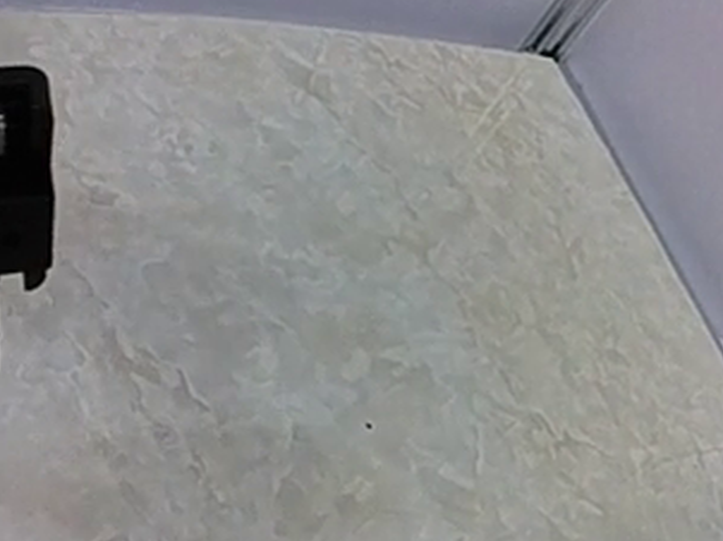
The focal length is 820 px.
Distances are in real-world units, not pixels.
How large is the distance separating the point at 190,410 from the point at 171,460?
0.032 m

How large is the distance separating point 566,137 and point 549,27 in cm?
17.1

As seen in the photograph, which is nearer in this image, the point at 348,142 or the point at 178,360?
the point at 178,360

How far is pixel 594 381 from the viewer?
1.817 ft

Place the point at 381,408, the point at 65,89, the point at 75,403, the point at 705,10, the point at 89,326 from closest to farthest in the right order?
the point at 75,403
the point at 89,326
the point at 381,408
the point at 65,89
the point at 705,10

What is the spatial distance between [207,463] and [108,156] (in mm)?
210

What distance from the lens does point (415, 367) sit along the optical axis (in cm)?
50.2

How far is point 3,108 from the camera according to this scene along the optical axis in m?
0.157

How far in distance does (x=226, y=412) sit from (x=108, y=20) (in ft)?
1.053

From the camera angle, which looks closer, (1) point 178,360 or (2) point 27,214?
(2) point 27,214

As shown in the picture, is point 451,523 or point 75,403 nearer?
point 75,403

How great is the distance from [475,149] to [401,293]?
6.99 inches

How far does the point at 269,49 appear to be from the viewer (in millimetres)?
627

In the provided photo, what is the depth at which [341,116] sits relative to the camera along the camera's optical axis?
2.012 feet

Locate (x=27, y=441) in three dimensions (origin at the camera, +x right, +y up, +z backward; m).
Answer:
(-0.169, -0.081, -0.382)

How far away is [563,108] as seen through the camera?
0.747m

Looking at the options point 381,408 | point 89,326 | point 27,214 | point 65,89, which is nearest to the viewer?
point 27,214

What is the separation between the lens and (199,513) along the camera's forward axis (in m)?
0.396

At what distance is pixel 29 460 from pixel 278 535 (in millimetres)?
133

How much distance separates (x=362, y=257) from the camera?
0.538 metres

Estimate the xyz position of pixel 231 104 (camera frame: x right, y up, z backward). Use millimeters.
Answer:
(-95, 118, -574)

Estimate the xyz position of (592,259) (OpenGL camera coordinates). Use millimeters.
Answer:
(184, 10, -635)

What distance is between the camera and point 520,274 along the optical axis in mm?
589
